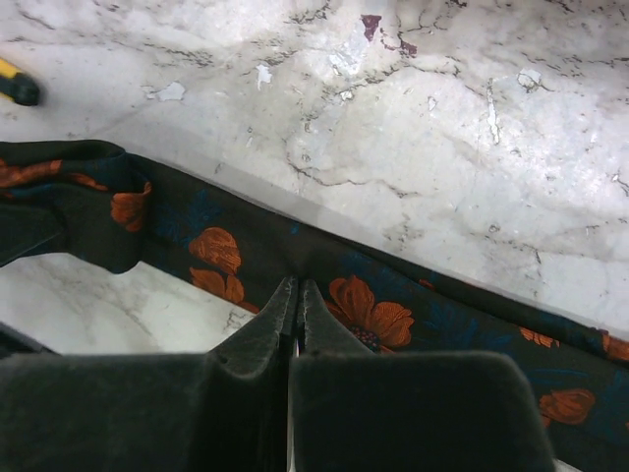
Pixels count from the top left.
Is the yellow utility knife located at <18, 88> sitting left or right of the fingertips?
Left.
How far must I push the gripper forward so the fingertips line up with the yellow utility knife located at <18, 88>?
7.5 cm.
